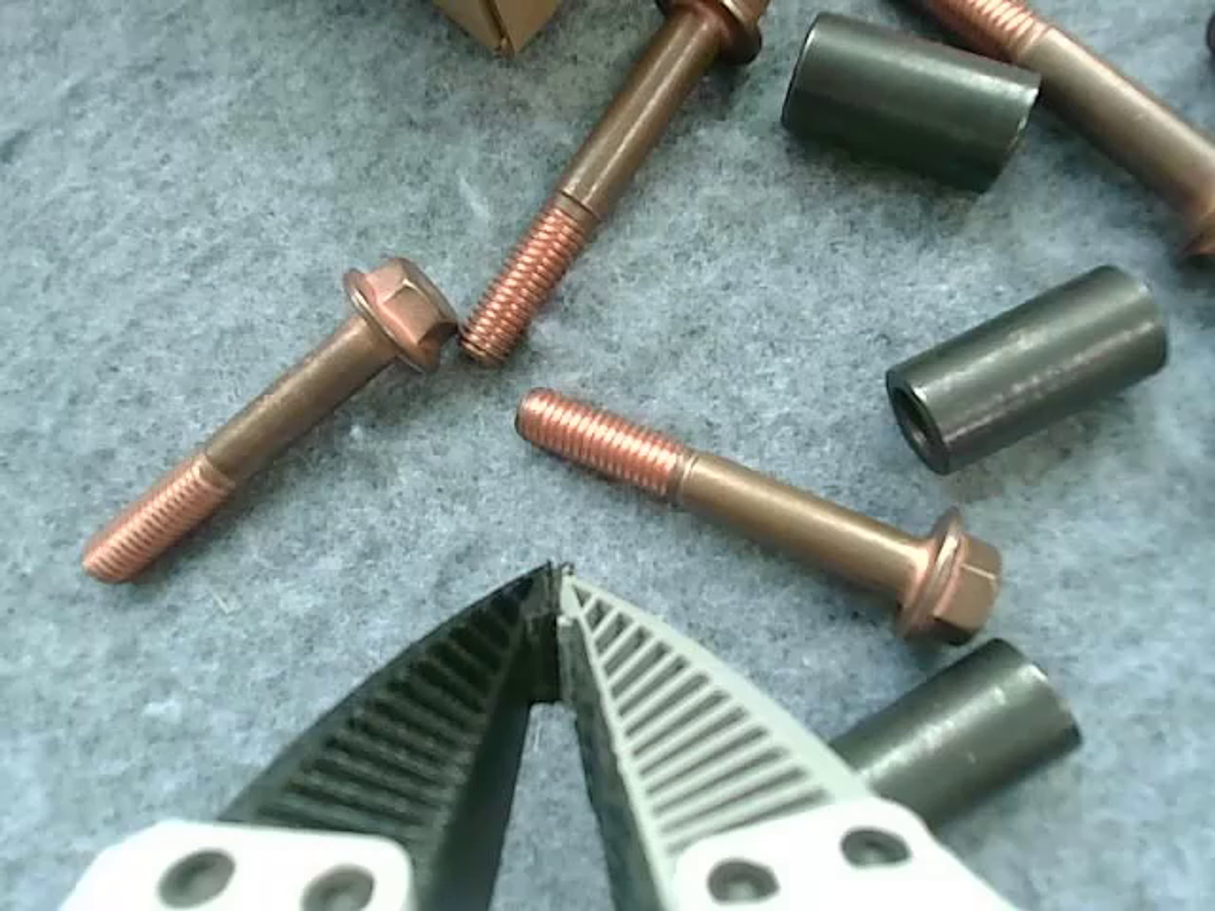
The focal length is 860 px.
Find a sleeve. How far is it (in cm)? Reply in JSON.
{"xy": [961, 731], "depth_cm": 11.7}
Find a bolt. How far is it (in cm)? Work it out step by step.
Position in the image: (760, 513)
Edge pixels: (580, 466), (998, 592)
Apparent size = √((998 − 580)² + (592 − 466)²) = 437 px
Actual size ≈ 6.5 cm
Depth = focal length × actual size / apparent size = 860 × 6.5 / 437 = 12.8 cm
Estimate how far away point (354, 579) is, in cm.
14.7
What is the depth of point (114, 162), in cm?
16.2
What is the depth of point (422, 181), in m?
0.152
